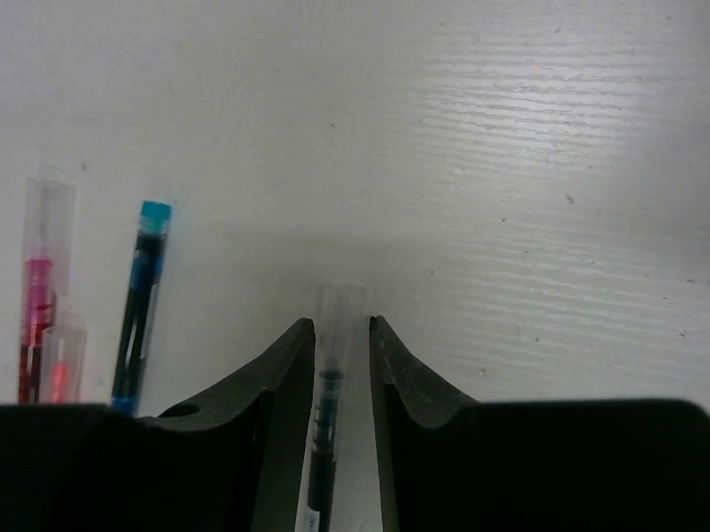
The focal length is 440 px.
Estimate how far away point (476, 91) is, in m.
0.139
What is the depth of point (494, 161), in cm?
14.1
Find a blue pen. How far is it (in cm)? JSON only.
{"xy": [151, 238], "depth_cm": 15.8}
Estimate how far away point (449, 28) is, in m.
0.137
